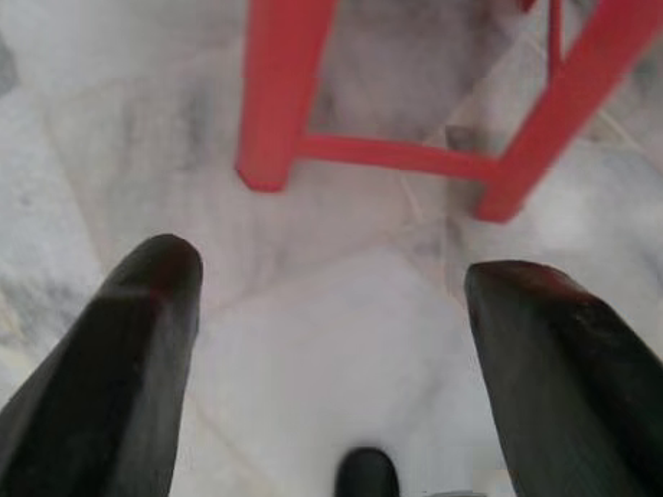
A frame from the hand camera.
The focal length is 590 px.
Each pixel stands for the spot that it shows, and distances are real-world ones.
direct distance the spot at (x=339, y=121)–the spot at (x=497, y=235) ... 23.6 centimetres
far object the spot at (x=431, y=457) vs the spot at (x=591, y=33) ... the spot at (x=431, y=457)
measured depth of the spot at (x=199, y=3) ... 76.3 centimetres
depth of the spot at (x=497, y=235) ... 70.8 centimetres
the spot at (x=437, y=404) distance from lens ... 65.6 centimetres
